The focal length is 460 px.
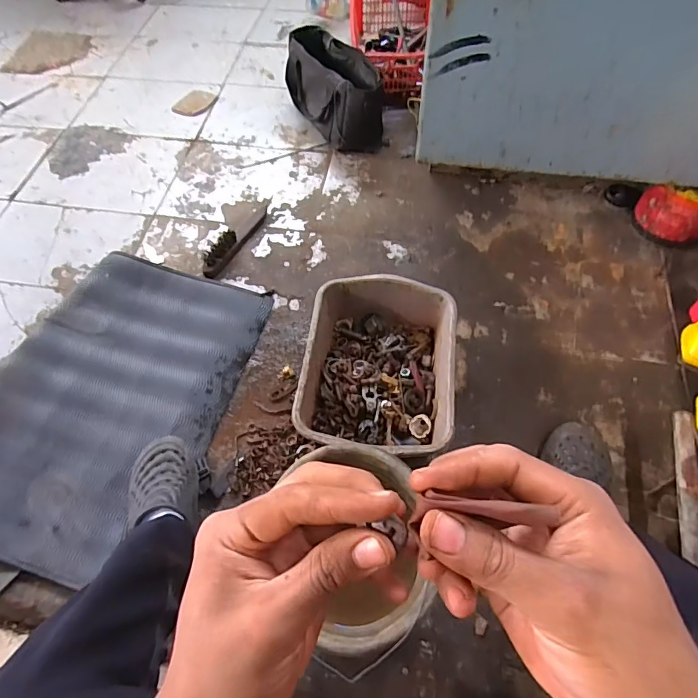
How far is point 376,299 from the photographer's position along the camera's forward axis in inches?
35.87

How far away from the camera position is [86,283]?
3.396 ft

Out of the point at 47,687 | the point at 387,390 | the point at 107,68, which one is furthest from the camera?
the point at 107,68

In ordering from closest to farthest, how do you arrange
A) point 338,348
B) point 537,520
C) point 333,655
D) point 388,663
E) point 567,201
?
point 537,520 → point 333,655 → point 388,663 → point 338,348 → point 567,201

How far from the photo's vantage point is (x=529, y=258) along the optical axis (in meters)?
1.048

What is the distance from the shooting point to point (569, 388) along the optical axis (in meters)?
0.888

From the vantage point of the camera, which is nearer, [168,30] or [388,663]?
[388,663]

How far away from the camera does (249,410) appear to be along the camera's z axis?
0.885 metres

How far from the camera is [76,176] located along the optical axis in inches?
48.98

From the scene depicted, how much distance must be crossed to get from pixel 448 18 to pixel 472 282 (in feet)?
1.605

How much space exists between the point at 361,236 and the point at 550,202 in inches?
18.36

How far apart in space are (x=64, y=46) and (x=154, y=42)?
298 millimetres

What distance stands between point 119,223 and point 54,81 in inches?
26.64

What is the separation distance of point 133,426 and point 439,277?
2.294ft

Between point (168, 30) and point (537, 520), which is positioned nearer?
point (537, 520)

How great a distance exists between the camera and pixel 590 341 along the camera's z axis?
3.068 ft

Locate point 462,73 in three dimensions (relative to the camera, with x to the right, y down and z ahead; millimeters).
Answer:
(191, -464, 777)

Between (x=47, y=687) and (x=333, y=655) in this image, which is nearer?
(x=47, y=687)

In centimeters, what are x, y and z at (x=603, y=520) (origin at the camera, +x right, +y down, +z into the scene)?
(10.9, 7.3, 19.7)

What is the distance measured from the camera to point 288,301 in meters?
1.014

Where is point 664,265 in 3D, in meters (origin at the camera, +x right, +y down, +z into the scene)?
(0.684, -0.181, 1.001)

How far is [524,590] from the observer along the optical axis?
178 mm

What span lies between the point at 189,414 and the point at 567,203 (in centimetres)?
98.4
